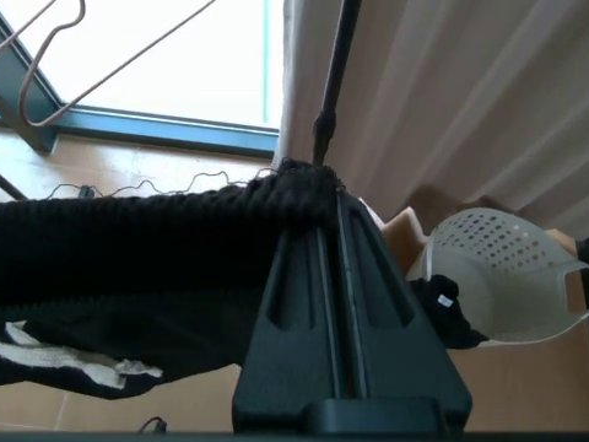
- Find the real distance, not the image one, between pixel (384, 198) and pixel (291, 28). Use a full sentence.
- The estimated distance from pixel (291, 28) to pixel (384, 198) is 2 feet.
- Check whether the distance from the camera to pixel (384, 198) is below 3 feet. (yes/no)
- No
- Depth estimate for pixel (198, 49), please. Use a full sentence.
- Pixel (198, 49) is at a depth of 4 feet.
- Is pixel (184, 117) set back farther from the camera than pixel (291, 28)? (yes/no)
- Yes
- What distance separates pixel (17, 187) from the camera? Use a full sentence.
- The distance between the camera and pixel (17, 187) comes out to 5 feet.
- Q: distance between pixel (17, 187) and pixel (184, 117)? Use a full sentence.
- The real-world distance between pixel (17, 187) and pixel (184, 117) is approximately 2 feet.
